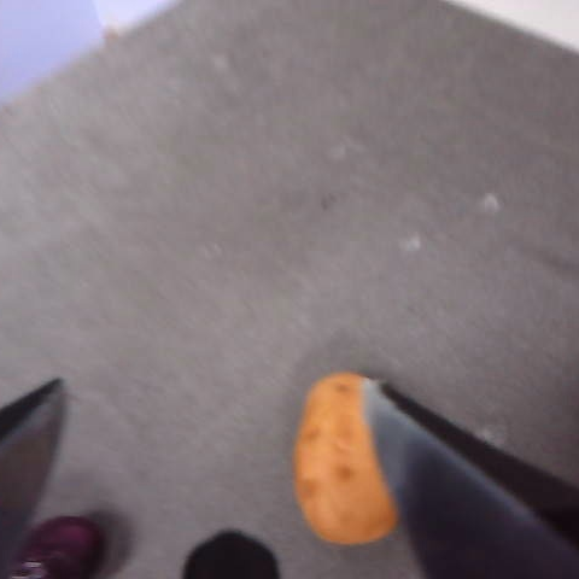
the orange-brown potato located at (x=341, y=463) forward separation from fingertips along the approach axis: 4.4 inches
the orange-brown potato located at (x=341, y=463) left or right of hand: Right
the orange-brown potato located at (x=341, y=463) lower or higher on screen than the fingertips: Lower
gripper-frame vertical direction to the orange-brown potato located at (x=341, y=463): Down
